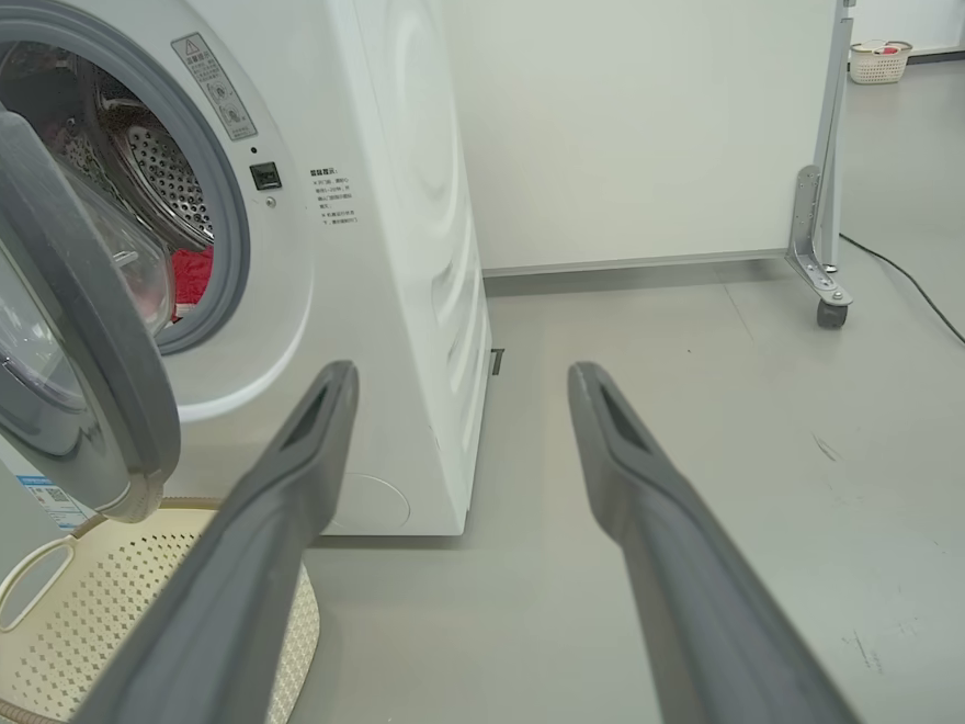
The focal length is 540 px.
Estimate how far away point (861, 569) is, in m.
0.524
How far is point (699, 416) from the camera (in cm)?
75.3
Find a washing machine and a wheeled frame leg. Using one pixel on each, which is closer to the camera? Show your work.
Washing machine: at (176, 89), depth ~ 39.9 cm
Wheeled frame leg: at (805, 261), depth ~ 93.3 cm
Compare the depths: 39.9 < 93.3
Closer: washing machine
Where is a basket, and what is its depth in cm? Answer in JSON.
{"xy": [34, 659], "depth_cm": 50.9}
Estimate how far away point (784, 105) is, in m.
0.827
